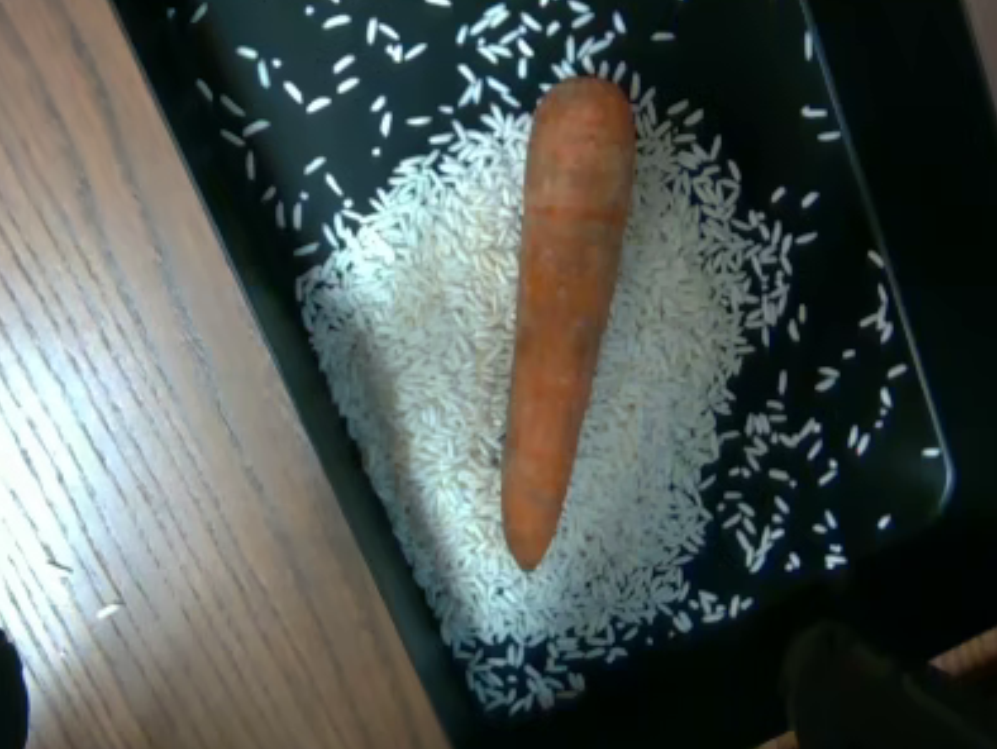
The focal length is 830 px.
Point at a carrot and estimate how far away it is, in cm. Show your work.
Location: (583, 135)
Opposite edges: (536, 562), (590, 79)
Apparent size = sqrt((590 - 536)**2 + (562 - 79)**2) = 486 px
Real size ~ 12.8 cm
Depth = focal length * real size / apparent size = 830 * 12.8 / 486 = 21.9 cm
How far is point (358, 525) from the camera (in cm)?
22.5
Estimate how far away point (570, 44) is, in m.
0.223
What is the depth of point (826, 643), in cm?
8.6
